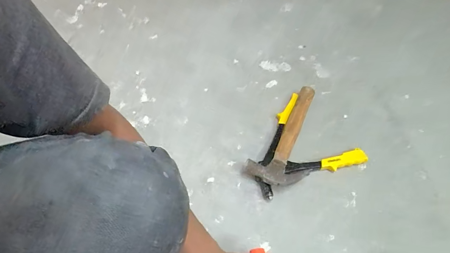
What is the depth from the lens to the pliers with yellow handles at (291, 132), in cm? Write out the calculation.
Opposite edges: (310, 87), (266, 200)
Real span across the line of sight ≈ 27.3 cm
Span in pixels = √((310 - 266)² + (200 - 87)²) = 121 px
Focal length ≈ 260 px
Distance = focal length · real span / span in pixels = 260 · 27.3 / 121 = 58.7 cm
